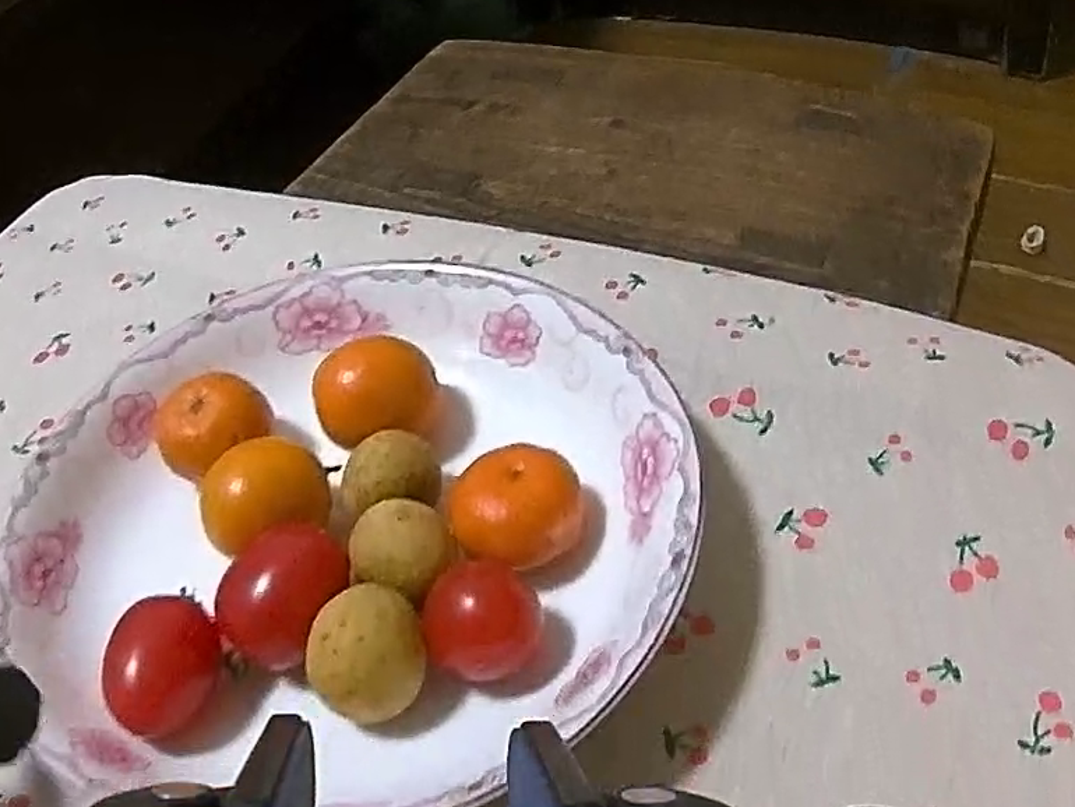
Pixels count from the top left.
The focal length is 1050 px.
(1) A puck slides from the dull yellow-green round fruit @ (362, 656) horizontally toward the left border of the image. Will it go over the image's central vertical line?
Solution: No
(2) Gust hitting the plate @ (105, 531) on its centre-facing side: would it move left or right in the photo?
Solution: Left
(3) Pushing it toward the image centre, which direction does the dull yellow-green round fruit @ (362, 656) go: left or right?
Solution: Right
